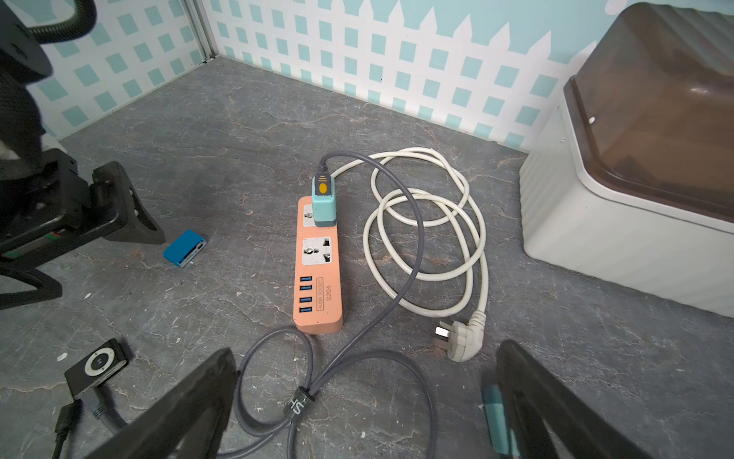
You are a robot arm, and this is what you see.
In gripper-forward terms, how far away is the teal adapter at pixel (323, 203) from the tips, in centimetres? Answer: 19.9
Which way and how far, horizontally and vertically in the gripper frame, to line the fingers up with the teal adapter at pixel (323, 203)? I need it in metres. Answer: left 0.043; down 0.021
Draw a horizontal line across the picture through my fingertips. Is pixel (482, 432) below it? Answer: yes
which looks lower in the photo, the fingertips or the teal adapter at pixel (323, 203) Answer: the fingertips
